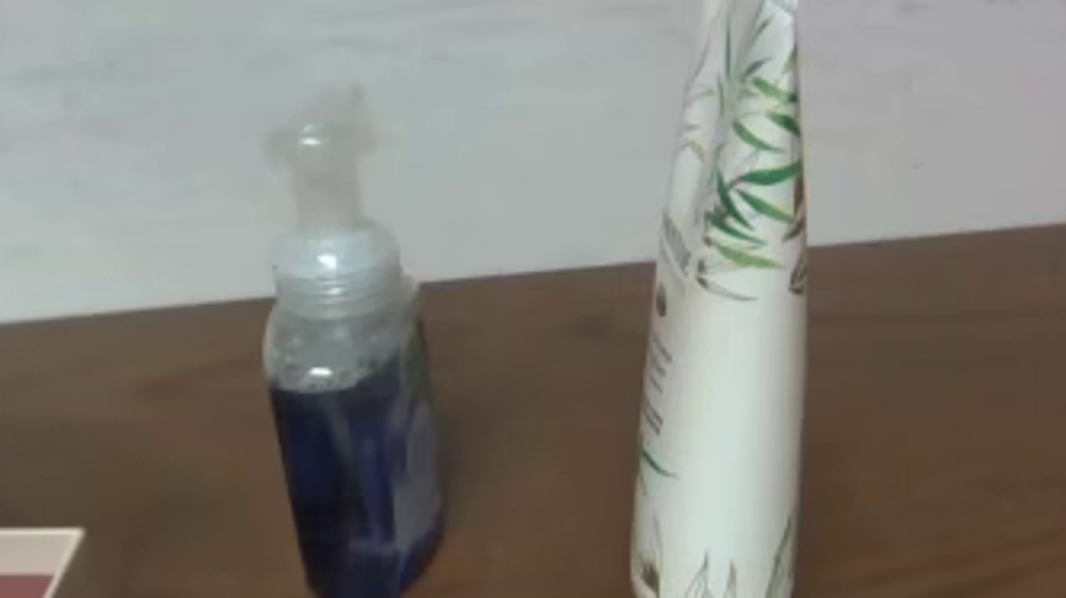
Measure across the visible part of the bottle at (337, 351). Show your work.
True size ≈ 5.3 cm
Edges: (267, 361), (422, 339)
Size in the image = √((422 - 267)² + (361 - 339)²) = 157 px
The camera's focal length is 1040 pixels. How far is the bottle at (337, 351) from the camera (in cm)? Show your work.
Distance = focal length · true size / size in the image = 1040 · 5.3 / 157 = 35.1 cm
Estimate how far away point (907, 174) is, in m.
0.568
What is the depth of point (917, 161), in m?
0.564
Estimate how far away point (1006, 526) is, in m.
0.374
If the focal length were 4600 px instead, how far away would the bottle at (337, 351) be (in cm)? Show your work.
Distance = focal length · true size / size in the image = 4600 · 5.3 / 157 = 155.3 cm
